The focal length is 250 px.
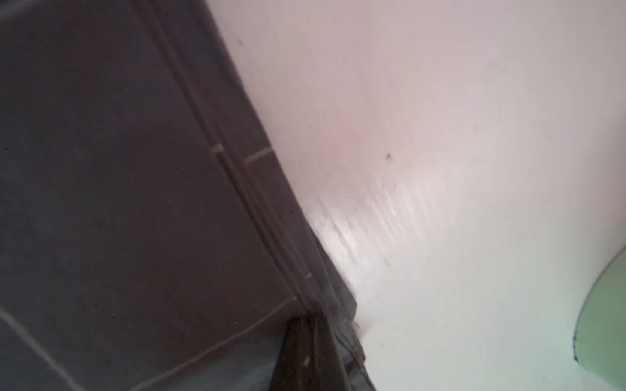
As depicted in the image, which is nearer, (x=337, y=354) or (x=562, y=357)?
(x=337, y=354)

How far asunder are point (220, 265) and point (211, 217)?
0.052 feet

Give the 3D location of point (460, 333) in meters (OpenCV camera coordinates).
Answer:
(0.082, 0.072, 0.140)

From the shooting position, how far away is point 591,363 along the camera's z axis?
0.552ft

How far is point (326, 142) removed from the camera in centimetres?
9.2

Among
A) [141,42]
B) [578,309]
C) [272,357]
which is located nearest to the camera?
[141,42]

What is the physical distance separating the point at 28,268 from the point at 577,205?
23.8 cm

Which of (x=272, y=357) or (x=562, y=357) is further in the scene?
(x=562, y=357)

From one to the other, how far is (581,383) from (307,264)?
262 mm

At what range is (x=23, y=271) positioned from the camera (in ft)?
0.230

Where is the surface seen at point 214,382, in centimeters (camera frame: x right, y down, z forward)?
(-3.7, 6.5, 9.7)

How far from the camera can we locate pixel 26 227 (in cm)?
6.7

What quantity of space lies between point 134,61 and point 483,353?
20.8cm

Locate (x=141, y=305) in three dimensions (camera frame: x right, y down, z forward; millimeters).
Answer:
(-55, 33, 83)

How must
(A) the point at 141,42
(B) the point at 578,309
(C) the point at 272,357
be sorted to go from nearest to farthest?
(A) the point at 141,42 → (C) the point at 272,357 → (B) the point at 578,309

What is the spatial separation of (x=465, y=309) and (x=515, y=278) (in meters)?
0.035

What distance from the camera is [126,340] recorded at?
0.277ft

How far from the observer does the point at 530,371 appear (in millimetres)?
170

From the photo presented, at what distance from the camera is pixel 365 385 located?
124 mm

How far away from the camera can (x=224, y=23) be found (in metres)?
0.073

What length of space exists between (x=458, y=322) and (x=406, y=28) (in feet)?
0.451

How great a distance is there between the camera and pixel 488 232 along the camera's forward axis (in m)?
0.125

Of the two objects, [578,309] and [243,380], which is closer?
[243,380]
